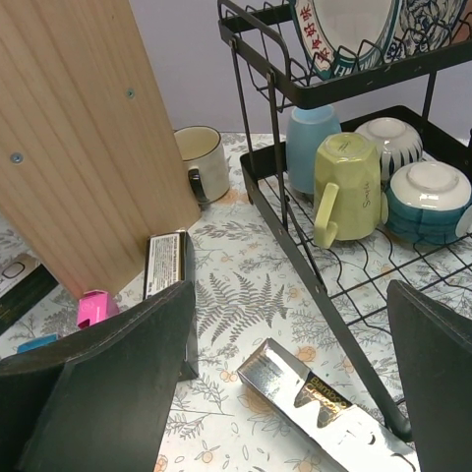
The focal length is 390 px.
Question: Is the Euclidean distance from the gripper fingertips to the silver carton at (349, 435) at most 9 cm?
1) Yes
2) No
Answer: 2

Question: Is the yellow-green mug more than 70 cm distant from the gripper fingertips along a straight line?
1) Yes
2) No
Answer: 2

